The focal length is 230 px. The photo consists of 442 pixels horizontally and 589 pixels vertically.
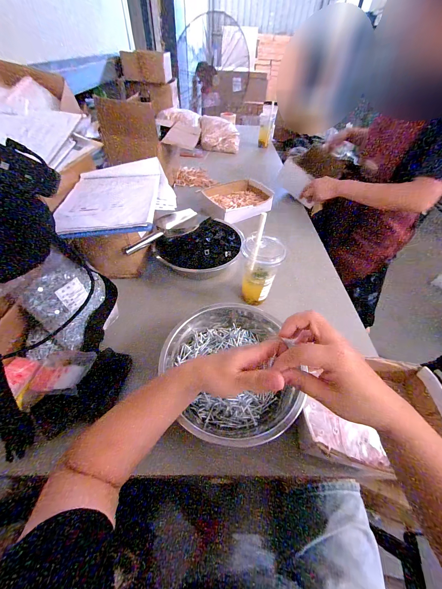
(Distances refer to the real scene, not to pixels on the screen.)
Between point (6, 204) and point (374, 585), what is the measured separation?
841 mm

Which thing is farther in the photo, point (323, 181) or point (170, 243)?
point (323, 181)

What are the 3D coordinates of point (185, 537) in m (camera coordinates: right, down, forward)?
(-0.063, 0.438, 0.410)

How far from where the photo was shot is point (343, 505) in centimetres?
42.0

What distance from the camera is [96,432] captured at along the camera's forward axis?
0.396 meters

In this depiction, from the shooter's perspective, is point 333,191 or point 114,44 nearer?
point 333,191

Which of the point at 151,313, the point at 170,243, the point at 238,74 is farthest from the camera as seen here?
the point at 238,74

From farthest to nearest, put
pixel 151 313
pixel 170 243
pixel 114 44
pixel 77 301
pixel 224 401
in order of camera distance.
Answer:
pixel 114 44 → pixel 170 243 → pixel 151 313 → pixel 77 301 → pixel 224 401

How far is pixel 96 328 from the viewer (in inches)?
17.68

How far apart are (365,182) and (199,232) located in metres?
0.641

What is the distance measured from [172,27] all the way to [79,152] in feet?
8.039

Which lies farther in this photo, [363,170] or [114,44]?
[114,44]

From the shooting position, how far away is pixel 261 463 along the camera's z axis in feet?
1.586

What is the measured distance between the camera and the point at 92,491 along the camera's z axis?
372mm

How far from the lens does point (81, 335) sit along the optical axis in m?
0.439

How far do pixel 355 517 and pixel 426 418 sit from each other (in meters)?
0.223

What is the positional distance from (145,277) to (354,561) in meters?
0.657

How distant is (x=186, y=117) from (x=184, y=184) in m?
0.608

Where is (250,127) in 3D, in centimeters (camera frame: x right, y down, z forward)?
(16.6, -95.2, 129.9)

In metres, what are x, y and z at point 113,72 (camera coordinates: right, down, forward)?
(-0.527, -1.093, 1.119)

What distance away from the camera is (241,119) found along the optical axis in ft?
6.426

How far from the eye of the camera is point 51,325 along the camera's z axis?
0.404 meters

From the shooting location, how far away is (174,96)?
1.398 meters
